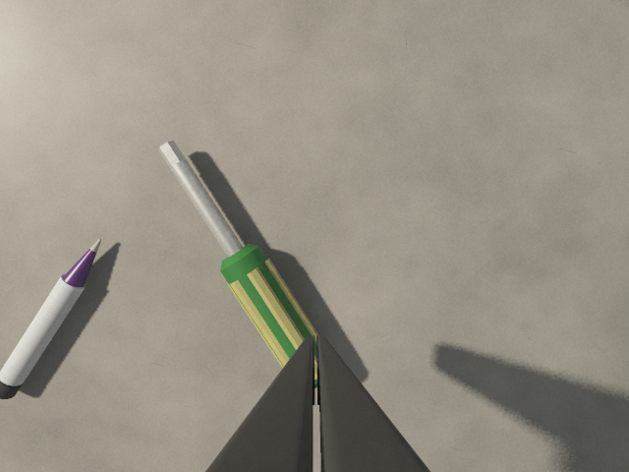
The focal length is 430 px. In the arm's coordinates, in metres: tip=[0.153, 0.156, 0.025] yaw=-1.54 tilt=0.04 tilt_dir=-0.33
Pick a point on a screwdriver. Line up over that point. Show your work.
Screwdriver: at (248, 271)
Spot straight below the gripper: (313, 308)
Error right in the image ~ -0.028 m
Error up in the image ~ 0.023 m
Image right, in the arm's axes = (cos(yaw), sin(yaw)) = (cos(-1.54), sin(-1.54)) = (0.031, -1.000)
Image up, in the arm's axes = (-sin(yaw), cos(yaw)) = (1.000, 0.031)
Move = error right * image right + error up * image up = -0.028 * (0.031, -1.000) + 0.023 * (1.000, 0.031) = (0.022, 0.029) m
New position = tip + move = (0.153, 0.156) + (0.022, 0.029) = (0.175, 0.185) m
Length of the move = sqrt(0.022**2 + 0.029**2) = 0.036 m
Already lined up (within 0.02 m)? 0.036 >= 0.02, so no
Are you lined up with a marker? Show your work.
Marker: at (45, 324)
Spot straight below the gripper: (313, 308)
Error right in the image ~ -0.121 m
Error up in the image ~ -0.002 m
Image right, in the arm's axes = (cos(yaw), sin(yaw)) = (cos(-1.54), sin(-1.54)) = (0.031, -1.000)
Image up, in the arm's axes = (-sin(yaw), cos(yaw)) = (1.000, 0.031)
Move = error right * image right + error up * image up = -0.121 * (0.031, -1.000) + (-0.002) * (1.000, 0.031) = (-0.006, 0.121) m
New position = tip + move = (0.153, 0.156) + (-0.006, 0.121) = (0.147, 0.277) m
Length of the move = sqrt((-0.006)**2 + 0.121**2) = 0.121 m
Lined up (within 0.02 m)? 0.121 >= 0.02, so no
